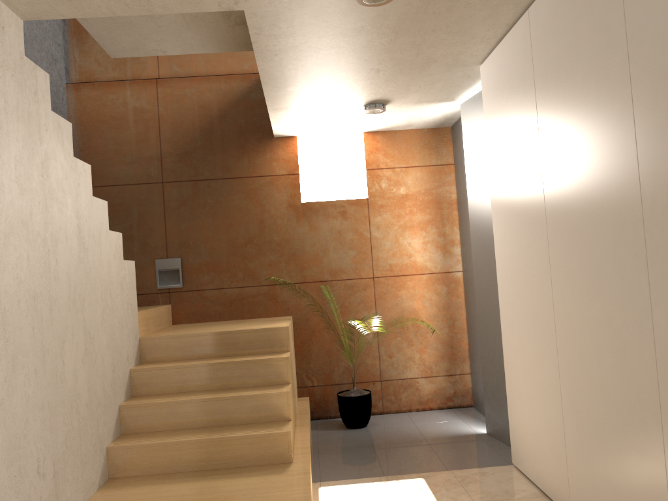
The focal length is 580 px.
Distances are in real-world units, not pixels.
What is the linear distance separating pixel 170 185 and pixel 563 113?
3.55 m

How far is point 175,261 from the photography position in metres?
5.07

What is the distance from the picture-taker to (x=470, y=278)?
4.96m

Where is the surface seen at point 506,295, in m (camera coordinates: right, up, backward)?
(1.03, -0.27, -3.44)

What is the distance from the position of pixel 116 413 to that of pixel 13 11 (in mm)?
2252

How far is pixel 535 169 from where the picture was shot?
289cm

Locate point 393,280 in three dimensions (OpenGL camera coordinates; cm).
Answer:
(53, -27, -517)

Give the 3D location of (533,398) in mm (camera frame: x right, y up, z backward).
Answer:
(1079, -804, -3133)

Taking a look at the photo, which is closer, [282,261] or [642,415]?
[642,415]

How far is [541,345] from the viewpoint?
2.98m

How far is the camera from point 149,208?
510 centimetres

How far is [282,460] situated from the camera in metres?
3.34

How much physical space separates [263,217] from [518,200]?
258 centimetres

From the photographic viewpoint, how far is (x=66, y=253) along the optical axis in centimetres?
293

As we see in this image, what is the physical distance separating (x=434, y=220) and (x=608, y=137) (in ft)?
9.94

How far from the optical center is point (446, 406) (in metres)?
5.15

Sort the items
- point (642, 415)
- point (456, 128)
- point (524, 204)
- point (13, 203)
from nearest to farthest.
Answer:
1. point (642, 415)
2. point (13, 203)
3. point (524, 204)
4. point (456, 128)

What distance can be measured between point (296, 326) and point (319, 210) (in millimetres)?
1051

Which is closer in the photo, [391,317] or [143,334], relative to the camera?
[143,334]

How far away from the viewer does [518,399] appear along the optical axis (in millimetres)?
3367

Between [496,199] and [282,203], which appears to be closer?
[496,199]

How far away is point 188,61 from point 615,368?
4435 mm

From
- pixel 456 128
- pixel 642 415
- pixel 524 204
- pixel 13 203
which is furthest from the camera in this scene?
pixel 456 128
